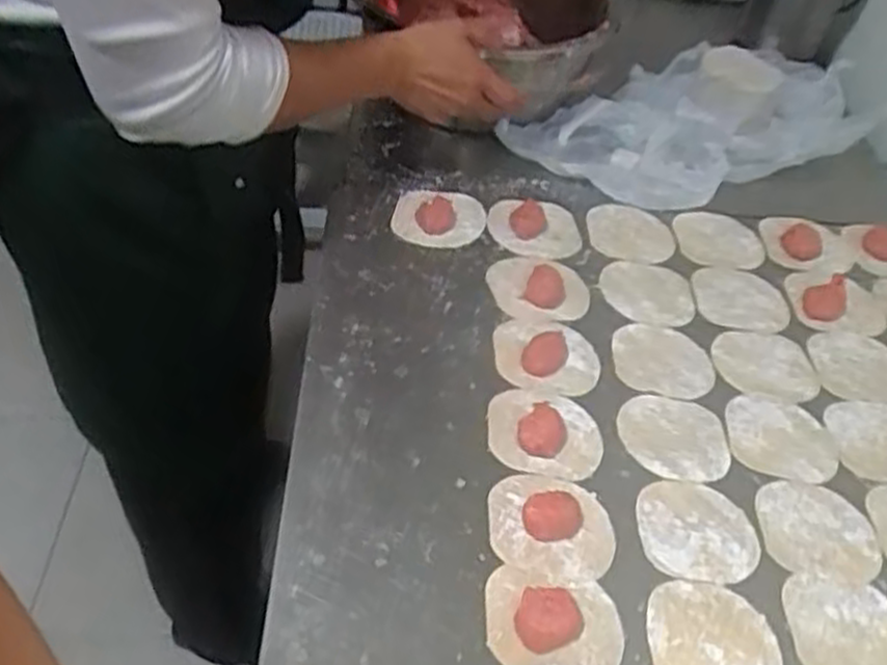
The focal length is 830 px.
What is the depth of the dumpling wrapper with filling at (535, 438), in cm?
63.1
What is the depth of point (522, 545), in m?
0.566
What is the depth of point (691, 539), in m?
0.587
